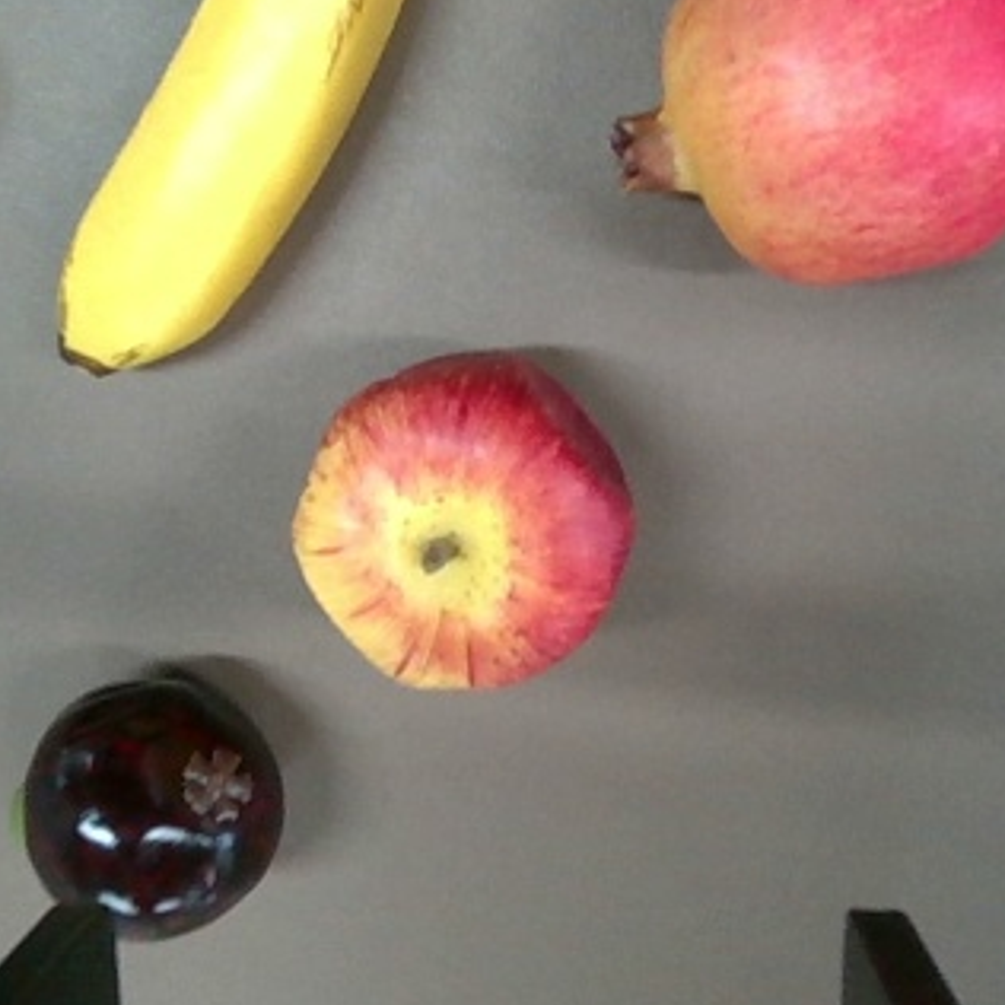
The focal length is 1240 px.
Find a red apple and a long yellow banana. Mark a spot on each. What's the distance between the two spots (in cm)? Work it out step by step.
Red apple: at (459, 519), depth ≈ 24.3 cm
Long yellow banana: at (262, 33), depth ≈ 24.4 cm
Difference in the image plane ≈ 10.4 cm
Depth difference = 24.4 - 24.3 = 0.1 cm
Total distance = sqrt(difference in the image plane^2 + depth difference^2) = sqrt(10.4^2 + 0.1^2) = 10.4 cm
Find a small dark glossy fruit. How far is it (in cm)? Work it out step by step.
Position in the image: (157, 806)
Opposite edges: (152, 679), (152, 939)
Apparent span = 939 - 679 = 260 px
True span ≈ 6.0 cm
Distance from the camera = focal length * true span / apparent span = 1240 * 6.0 / 260 = 28.6 cm
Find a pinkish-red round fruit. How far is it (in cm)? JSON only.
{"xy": [866, 74], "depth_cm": 20.8}
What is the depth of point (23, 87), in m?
0.287
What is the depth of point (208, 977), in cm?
34.4
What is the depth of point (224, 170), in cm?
25.3
